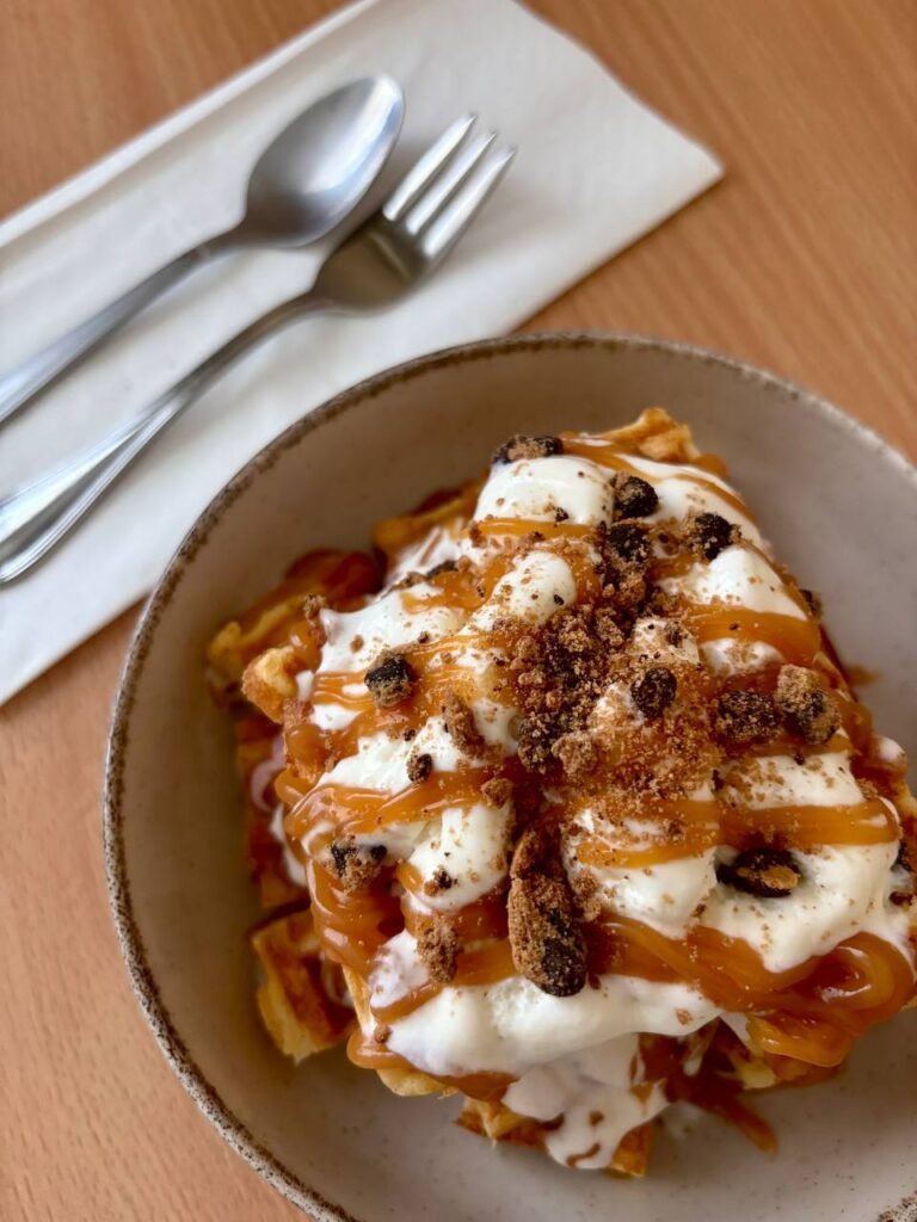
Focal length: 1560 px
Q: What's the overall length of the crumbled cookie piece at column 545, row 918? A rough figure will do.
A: 3 cm
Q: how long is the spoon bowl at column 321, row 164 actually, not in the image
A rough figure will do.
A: 6 cm
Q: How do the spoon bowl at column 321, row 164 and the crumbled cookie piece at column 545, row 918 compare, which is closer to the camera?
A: the crumbled cookie piece
